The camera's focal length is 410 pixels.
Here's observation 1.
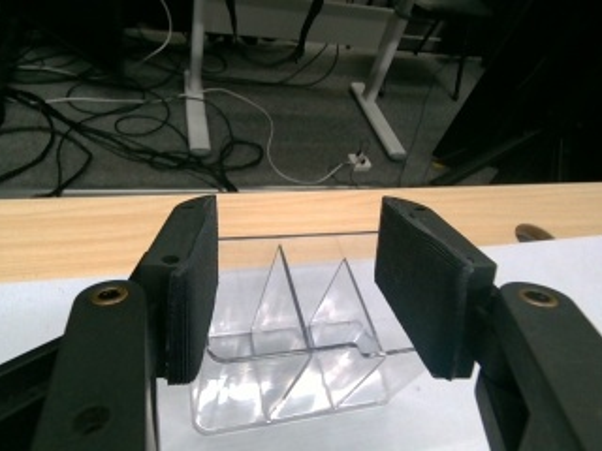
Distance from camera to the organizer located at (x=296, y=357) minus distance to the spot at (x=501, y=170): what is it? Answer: -1.31 m
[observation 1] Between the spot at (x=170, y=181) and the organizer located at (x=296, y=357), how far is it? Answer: 1.15 m
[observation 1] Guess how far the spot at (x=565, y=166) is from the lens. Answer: 1.33 m
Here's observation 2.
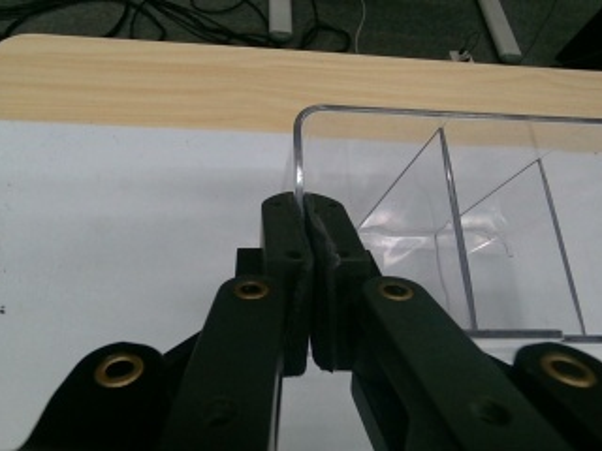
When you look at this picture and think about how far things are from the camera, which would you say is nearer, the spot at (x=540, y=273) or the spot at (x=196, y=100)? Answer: the spot at (x=540, y=273)
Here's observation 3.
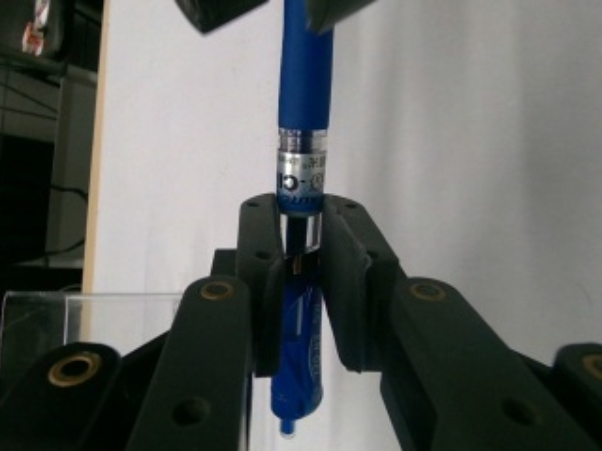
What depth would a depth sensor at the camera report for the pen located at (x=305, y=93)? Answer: 0.08 m
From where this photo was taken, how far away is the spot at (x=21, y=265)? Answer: 1.34 m
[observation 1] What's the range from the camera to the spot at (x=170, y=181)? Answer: 1.22 m
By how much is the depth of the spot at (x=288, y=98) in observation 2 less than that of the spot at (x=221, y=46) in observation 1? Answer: 1.54 m
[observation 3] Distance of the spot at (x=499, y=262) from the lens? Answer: 0.13 m
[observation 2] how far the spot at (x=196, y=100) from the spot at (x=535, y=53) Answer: 1.46 m
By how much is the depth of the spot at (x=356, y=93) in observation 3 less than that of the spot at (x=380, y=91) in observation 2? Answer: 0.12 m
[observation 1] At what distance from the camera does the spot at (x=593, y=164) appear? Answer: 1.27 m
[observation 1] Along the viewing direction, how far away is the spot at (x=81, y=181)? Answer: 1.14 m
